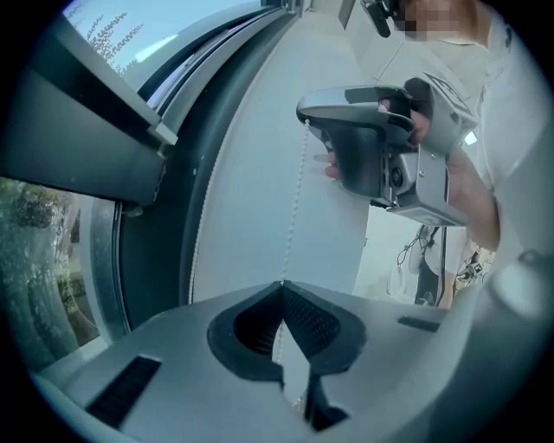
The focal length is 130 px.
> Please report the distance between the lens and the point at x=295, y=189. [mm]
166 mm from the camera.
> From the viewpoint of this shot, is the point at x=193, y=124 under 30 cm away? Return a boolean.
True
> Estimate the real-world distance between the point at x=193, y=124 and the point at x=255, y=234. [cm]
It comes to 16.7 cm.
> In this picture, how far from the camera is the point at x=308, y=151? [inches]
About 6.6 in.
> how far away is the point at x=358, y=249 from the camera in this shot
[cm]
Depth: 16.6 cm.
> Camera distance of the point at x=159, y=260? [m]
Maybe 0.125 m.
